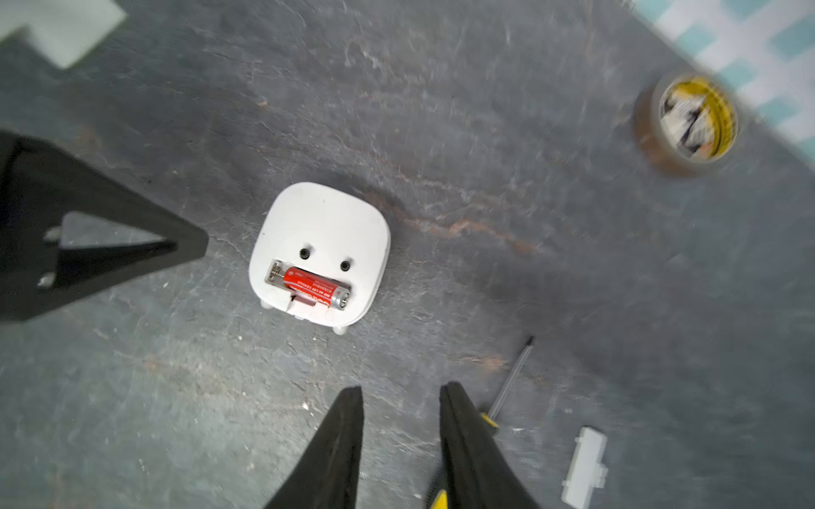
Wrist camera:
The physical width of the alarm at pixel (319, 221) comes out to 91 mm.
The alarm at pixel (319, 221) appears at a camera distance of 205 mm.
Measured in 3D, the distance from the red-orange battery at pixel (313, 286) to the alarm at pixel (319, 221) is 43 mm.
